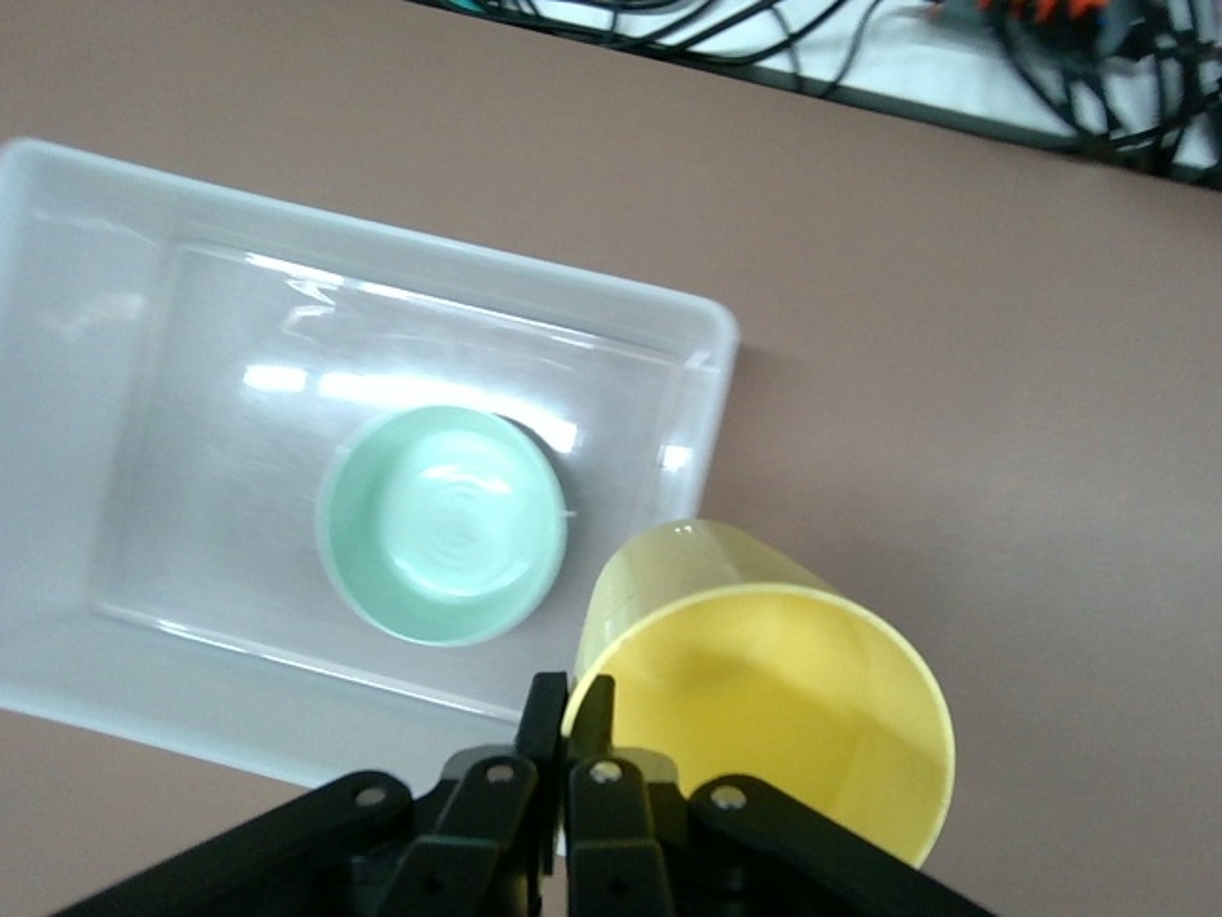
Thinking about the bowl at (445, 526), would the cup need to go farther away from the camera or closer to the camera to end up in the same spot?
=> farther
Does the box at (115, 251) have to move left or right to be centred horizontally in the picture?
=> right
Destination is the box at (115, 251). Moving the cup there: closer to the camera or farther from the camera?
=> farther
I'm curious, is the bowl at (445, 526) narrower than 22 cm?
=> yes
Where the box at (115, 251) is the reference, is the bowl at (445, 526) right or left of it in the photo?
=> right
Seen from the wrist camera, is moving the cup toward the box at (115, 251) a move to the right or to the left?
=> left
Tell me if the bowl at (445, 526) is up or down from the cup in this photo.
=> up
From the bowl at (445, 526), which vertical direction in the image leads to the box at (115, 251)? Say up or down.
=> up
